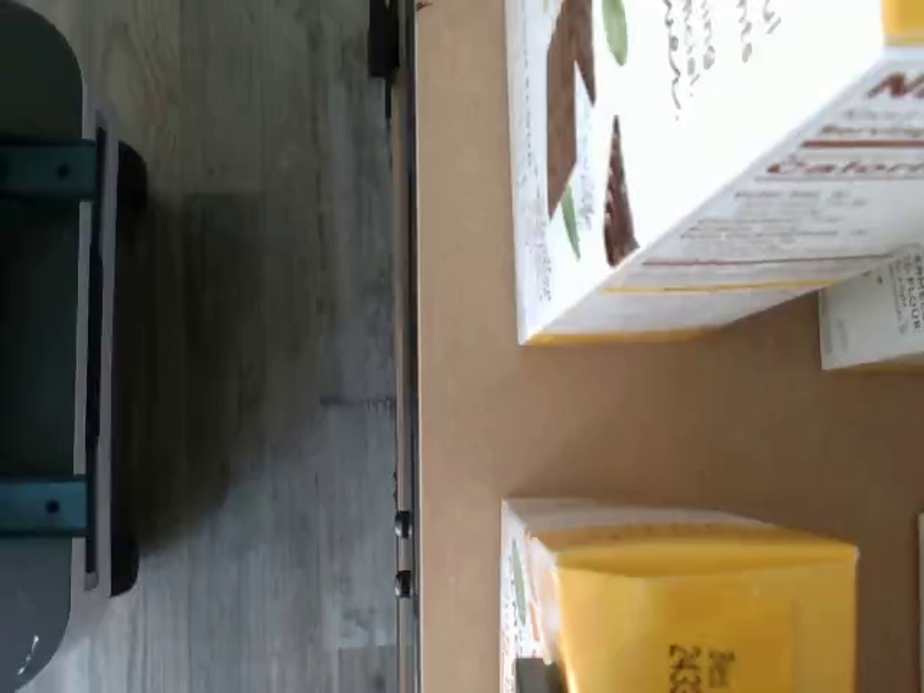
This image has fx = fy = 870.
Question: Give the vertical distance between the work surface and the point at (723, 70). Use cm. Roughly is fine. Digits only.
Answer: 17

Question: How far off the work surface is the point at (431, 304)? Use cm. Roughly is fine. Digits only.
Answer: 0

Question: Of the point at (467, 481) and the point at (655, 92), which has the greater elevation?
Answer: point at (655, 92)

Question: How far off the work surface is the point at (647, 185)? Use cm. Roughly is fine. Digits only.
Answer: 14

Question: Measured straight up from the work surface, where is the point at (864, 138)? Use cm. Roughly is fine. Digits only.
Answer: 17

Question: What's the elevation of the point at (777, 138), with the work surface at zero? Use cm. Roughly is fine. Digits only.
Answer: 17

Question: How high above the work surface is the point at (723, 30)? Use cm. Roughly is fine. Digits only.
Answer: 17

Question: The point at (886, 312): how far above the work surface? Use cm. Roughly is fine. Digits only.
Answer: 4

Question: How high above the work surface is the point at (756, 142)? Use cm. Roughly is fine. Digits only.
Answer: 17

